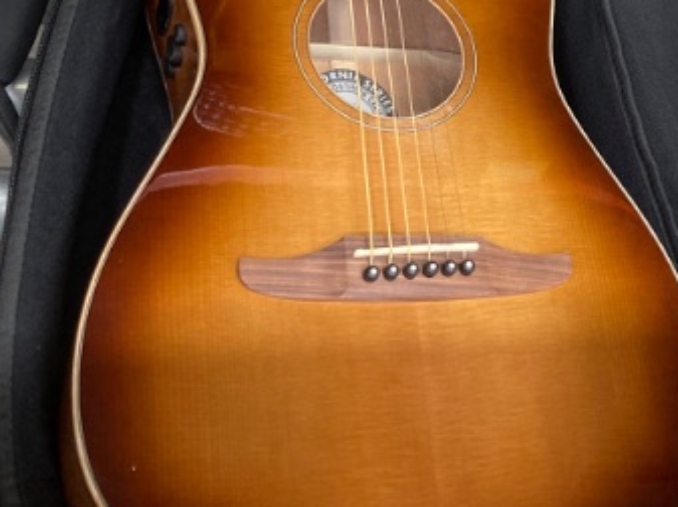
At what distance from the camera does the black gig bag appear (centimetres)?
=> 107.1 cm
Is the guitar bridge further back in the scene than the surface at <636, 149>? (yes/no)
=> No
How much distance separates the camera from the acoustic guitar (centimetres)?
=> 86.8 cm
Find the distance between the acoustic guitar at <365, 242> and the guitar bridge at <401, 272>. Report lengths in centimetres.
=> 2.8 cm
how far away is the surface at <588, 353> from the camera in this shot
Report lengths in centimetres.
=> 88.4 cm
